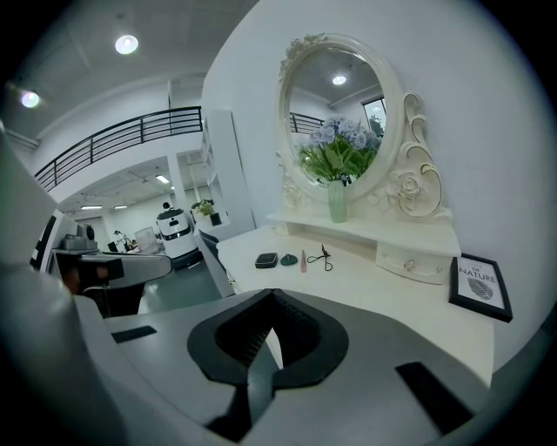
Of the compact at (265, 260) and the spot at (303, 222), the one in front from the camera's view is the compact at (265, 260).
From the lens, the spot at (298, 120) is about 52.3 centimeters away.
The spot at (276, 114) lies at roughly 54.9 centimeters from the camera.
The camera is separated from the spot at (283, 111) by 53.3 centimeters.
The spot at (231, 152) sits 116.5 centimeters from the camera.
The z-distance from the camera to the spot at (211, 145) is 106.2 centimeters.
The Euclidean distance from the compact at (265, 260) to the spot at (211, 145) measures 122.3 centimeters.
